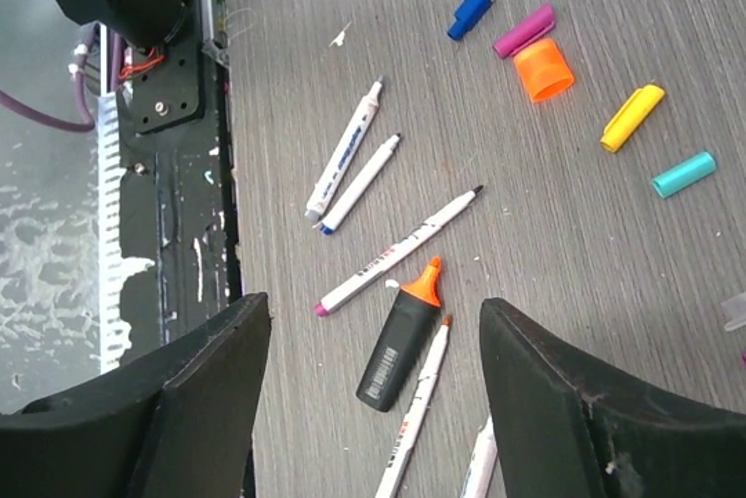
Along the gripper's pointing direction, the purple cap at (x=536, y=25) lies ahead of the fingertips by 239 mm.
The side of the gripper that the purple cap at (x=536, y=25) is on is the right.
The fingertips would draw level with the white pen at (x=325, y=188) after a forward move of 187 mm.
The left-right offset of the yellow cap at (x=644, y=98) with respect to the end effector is 151 mm to the right.
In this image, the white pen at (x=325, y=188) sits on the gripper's left.
